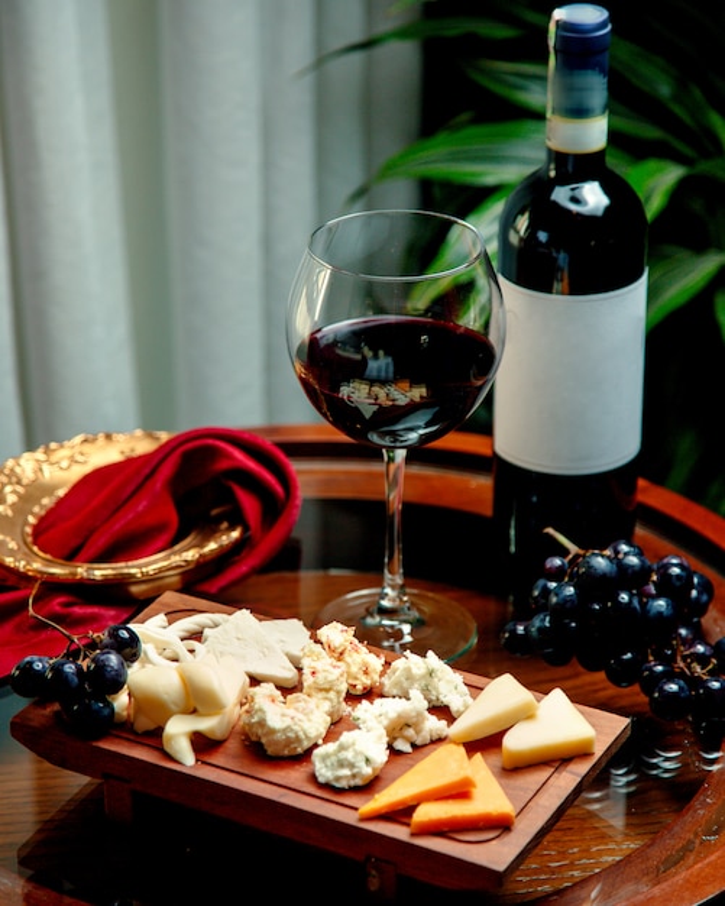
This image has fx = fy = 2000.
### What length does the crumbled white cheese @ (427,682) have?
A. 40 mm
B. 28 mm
A. 40 mm

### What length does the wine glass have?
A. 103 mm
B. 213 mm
B. 213 mm

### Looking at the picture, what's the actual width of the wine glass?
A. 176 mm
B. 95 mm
B. 95 mm

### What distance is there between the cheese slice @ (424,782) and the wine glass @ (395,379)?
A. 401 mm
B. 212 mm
B. 212 mm

